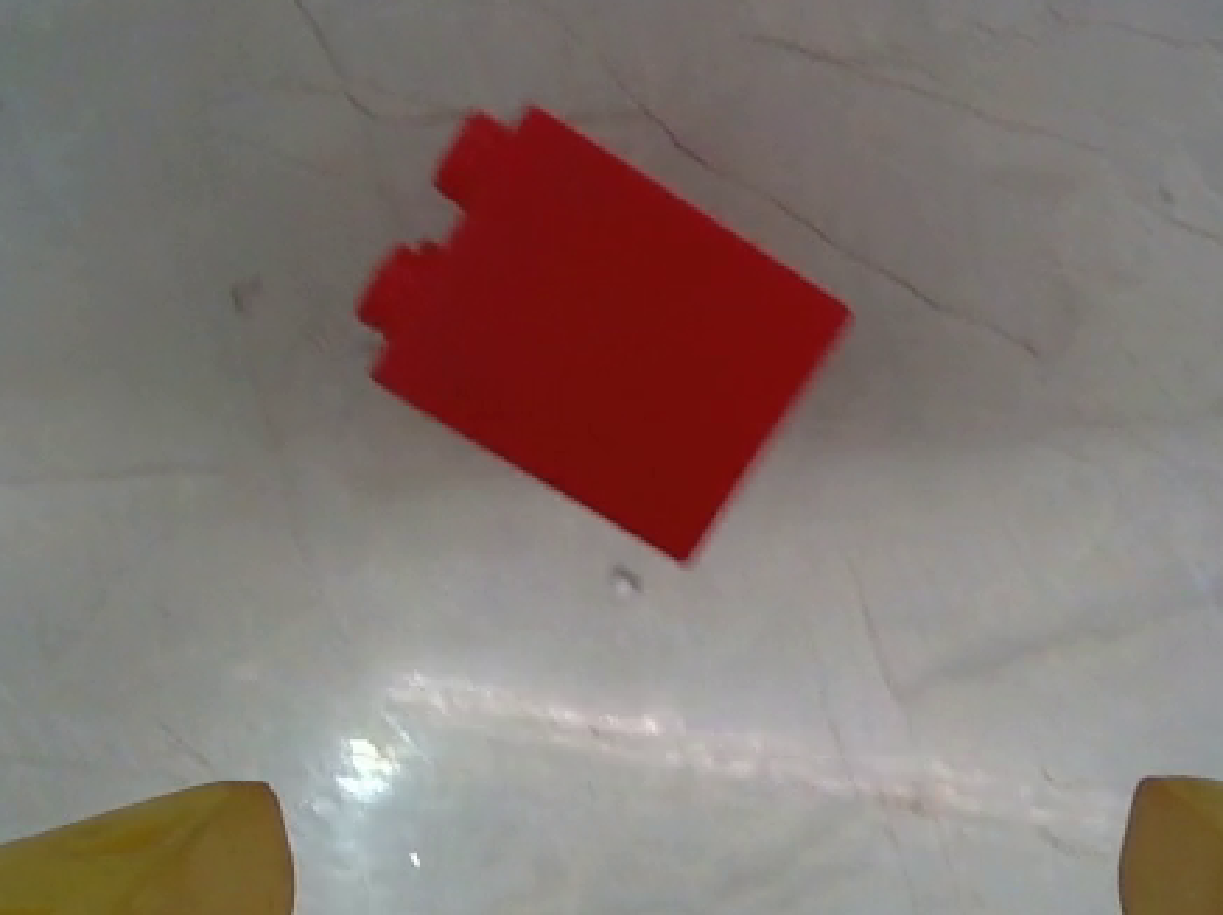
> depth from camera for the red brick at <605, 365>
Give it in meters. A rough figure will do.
0.11
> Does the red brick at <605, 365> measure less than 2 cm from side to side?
No.
